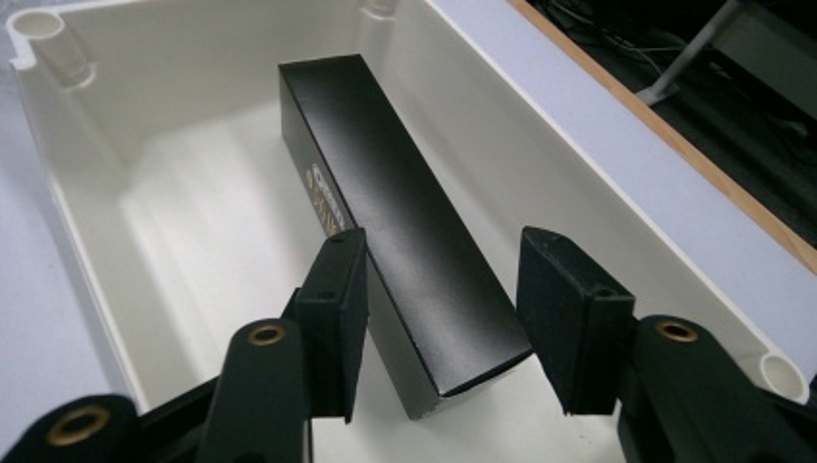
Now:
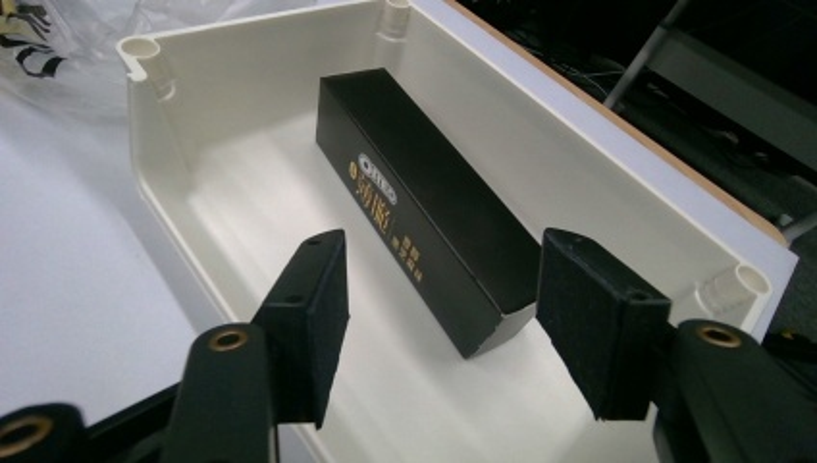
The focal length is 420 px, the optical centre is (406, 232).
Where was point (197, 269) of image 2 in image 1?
[97, 297]
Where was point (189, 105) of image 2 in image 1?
[122, 91]
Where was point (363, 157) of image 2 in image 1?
[316, 167]
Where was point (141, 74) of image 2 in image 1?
[29, 60]
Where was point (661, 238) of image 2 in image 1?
[671, 299]
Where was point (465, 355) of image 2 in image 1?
[411, 417]
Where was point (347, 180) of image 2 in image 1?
[307, 187]
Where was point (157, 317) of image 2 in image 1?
[59, 342]
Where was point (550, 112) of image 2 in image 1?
[550, 126]
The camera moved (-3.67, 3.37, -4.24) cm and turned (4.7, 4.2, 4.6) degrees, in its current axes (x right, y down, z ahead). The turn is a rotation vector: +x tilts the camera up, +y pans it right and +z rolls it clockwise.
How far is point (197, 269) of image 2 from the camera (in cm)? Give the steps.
In image 1: (97, 297)
Lens distortion: small
Corrected for the turn = (97, 297) rotated by (-4.7, -4.2, -4.6) degrees = (48, 366)
Parallax in x = 48 - 197 = -149 px
Pixels from centre = 48 - 406 = -358 px
Depth = (focal length * move right - pixels from centre * move ahead) / parallax = (420 * (-3.67) - (-358) * (-4.24)) / (-149) = (-1541.4 - 1517.92) / (-149) = -3059.32 / (-149) = 20.5 cm
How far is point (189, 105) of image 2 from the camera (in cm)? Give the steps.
In image 1: (122, 91)
Lens distortion: small
Corrected for the turn = (122, 91) rotated by (-4.7, -4.2, -4.6) degrees = (72, 147)
Parallax in x = 72 - 189 = -117 px
Pixels from centre = 72 - 406 = -334 px
Depth = (focal length * move right - pixels from centre * move ahead) / parallax = (420 * (-3.67) - (-334) * (-4.24)) / (-117) = (-1541.4 - 1416.16) / (-117) = -2957.56 / (-117) = 25.3 cm
